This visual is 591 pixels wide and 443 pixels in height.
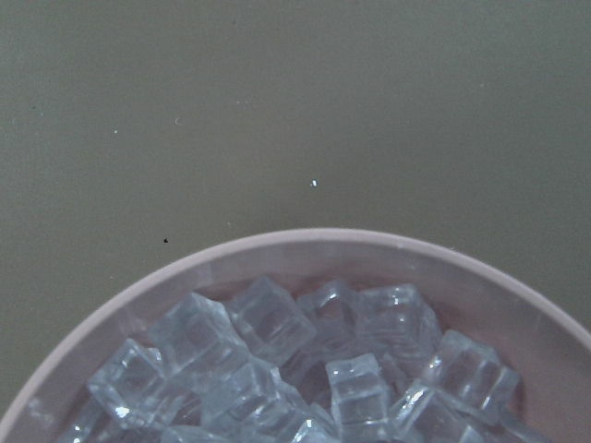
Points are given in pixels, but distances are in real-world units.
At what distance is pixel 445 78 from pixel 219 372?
0.186m

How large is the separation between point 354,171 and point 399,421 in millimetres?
121

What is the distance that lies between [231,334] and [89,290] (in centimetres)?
11.1

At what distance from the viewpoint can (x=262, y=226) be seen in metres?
0.221

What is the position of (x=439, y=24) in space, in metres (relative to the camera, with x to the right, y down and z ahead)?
(0.078, -0.109, 0.233)

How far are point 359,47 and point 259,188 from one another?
0.094 m

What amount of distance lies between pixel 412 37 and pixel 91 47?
0.175 metres

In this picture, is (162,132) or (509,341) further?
(162,132)

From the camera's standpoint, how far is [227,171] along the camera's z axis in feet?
0.738

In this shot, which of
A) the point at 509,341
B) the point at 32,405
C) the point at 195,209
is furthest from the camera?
the point at 195,209

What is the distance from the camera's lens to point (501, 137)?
22.5 centimetres

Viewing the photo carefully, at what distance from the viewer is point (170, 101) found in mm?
231

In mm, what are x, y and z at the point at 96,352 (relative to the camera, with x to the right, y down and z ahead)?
(-61, 40, 132)

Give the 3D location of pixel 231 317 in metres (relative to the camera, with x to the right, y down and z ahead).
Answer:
(-0.022, 0.033, 0.149)

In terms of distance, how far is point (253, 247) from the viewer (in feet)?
0.454

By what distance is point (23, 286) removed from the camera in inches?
8.62

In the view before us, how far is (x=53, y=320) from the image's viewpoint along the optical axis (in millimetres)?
216

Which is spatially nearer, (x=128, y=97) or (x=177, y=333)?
(x=177, y=333)

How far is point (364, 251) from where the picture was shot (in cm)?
16.3

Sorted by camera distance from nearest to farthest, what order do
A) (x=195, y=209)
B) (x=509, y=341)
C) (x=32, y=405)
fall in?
(x=32, y=405) → (x=509, y=341) → (x=195, y=209)

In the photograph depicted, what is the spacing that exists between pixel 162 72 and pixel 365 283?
6.26 inches

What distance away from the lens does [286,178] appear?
0.224 m

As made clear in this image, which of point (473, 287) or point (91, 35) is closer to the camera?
point (473, 287)
